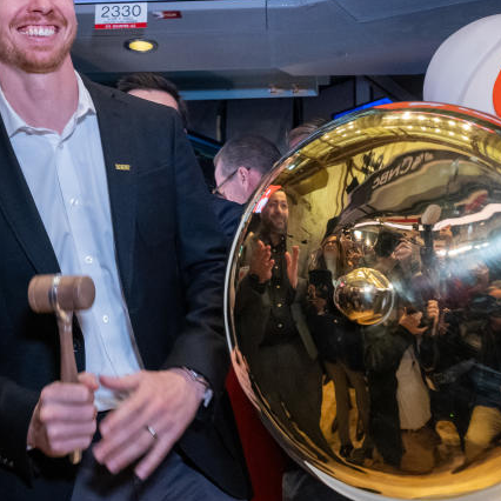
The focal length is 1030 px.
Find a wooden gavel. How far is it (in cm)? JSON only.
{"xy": [64, 307], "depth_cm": 145.1}
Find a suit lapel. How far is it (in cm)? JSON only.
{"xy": [118, 175], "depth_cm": 193.0}
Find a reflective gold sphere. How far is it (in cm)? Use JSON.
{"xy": [427, 308], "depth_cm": 114.6}
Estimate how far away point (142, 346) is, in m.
1.832
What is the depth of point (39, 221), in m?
1.855
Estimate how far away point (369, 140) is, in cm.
123.0
